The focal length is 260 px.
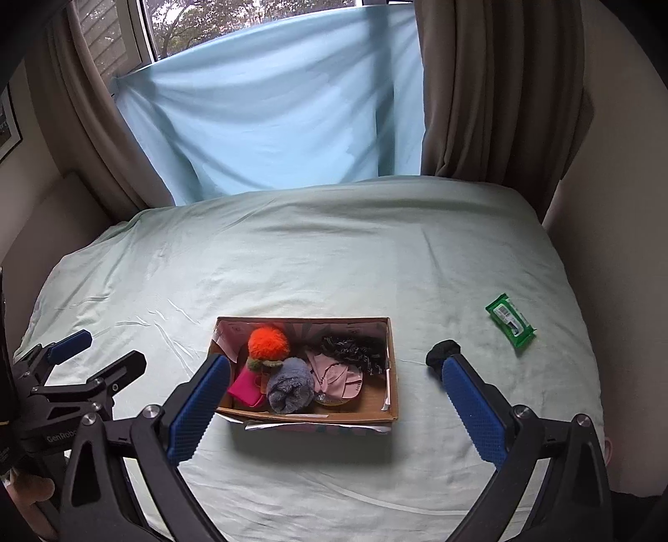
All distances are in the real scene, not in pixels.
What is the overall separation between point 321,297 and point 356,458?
0.33 metres

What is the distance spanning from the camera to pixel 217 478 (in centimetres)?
33.8

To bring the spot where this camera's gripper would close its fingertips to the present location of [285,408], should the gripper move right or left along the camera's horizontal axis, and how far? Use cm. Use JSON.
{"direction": "left", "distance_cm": 7.5}

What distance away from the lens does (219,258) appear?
645mm

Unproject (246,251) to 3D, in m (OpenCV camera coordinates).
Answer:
(-0.228, -0.085, 0.645)

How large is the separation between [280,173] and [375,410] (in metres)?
0.90

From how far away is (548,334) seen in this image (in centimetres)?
39.9

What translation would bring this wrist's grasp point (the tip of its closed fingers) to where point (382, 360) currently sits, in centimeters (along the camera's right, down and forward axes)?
(8.2, 9.2, 28.3)

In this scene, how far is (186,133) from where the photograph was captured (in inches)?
30.94

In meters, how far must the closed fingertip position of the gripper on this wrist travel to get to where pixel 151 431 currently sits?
0.10

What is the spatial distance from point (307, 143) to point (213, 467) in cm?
100.2

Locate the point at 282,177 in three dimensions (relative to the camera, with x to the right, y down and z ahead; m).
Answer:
(-0.203, -0.427, 0.962)

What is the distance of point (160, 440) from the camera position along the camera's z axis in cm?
5.9

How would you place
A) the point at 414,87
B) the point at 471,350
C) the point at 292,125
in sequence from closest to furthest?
the point at 471,350 < the point at 414,87 < the point at 292,125

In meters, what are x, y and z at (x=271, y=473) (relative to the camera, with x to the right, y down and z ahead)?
(-0.107, 0.329, 0.345)

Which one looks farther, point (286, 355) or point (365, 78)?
point (365, 78)

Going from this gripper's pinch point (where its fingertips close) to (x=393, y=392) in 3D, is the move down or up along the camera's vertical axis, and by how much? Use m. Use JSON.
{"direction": "down", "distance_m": 0.114}

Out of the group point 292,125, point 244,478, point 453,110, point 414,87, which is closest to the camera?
point 244,478

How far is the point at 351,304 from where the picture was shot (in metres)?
0.52

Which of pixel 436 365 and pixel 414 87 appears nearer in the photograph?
pixel 436 365

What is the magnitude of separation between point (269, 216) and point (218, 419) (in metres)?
0.54

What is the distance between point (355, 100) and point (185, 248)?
0.73 m

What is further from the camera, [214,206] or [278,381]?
[214,206]

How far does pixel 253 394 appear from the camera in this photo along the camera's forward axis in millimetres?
395

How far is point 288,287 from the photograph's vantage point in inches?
22.19

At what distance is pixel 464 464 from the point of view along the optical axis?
0.31 m

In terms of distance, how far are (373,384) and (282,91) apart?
2.931 feet
